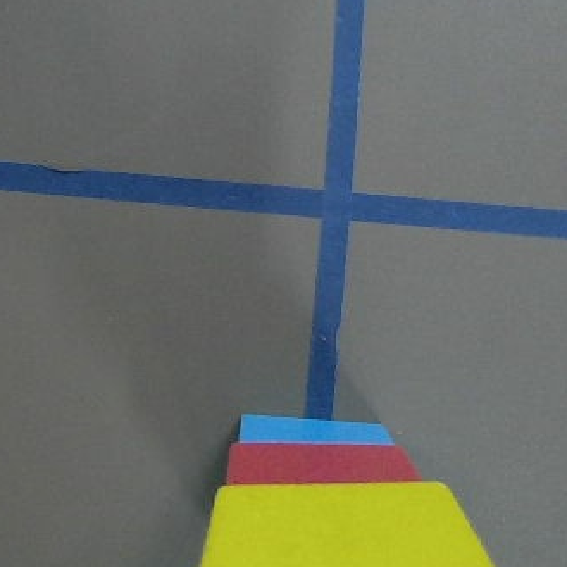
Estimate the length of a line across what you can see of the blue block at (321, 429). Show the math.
Actual size ≈ 5.0 cm
Opposite edges: (240, 428), (387, 431)
Size in the image = √((387 - 240)² + (431 - 428)²) = 147 px
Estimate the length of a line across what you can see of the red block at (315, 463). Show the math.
Actual size ≈ 5.2 cm
Opposite edges: (230, 463), (411, 463)
Size in the image = 411 - 230 = 181 px
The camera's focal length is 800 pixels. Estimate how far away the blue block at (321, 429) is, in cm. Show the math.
Depth = focal length · actual size / size in the image = 800 · 5.0 / 147 = 27.2 cm
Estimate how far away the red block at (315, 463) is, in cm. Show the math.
Depth = focal length · actual size / size in the image = 800 · 5.2 / 181 = 23.0 cm
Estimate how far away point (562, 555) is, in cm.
28.4
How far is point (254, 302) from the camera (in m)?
0.28
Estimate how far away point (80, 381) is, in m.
0.28
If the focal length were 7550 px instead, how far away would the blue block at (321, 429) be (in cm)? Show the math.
Depth = focal length · actual size / size in the image = 7550 · 5.0 / 147 = 256.8 cm
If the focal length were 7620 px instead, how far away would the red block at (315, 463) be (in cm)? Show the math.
Depth = focal length · actual size / size in the image = 7620 · 5.2 / 181 = 218.9 cm
